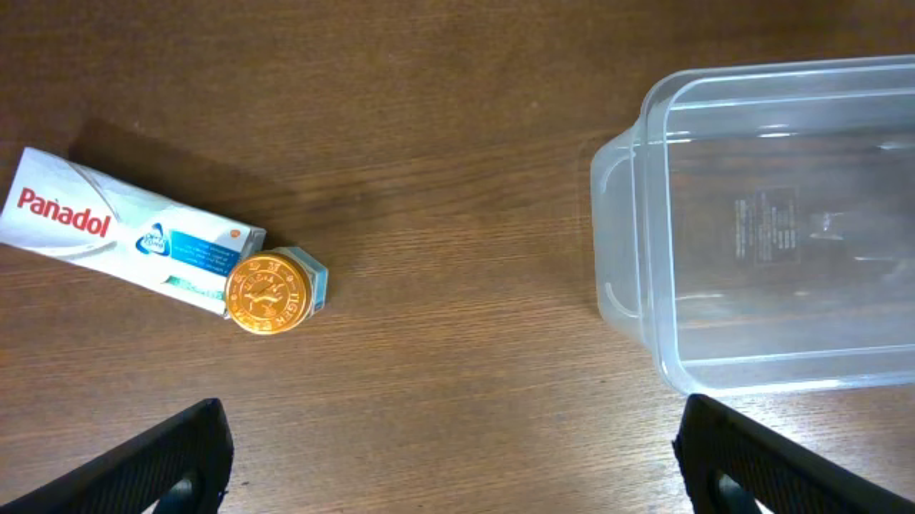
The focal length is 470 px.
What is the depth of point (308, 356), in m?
0.273
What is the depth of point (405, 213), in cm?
27.3
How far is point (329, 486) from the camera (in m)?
0.277
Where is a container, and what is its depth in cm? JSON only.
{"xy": [754, 179], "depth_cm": 28.6}
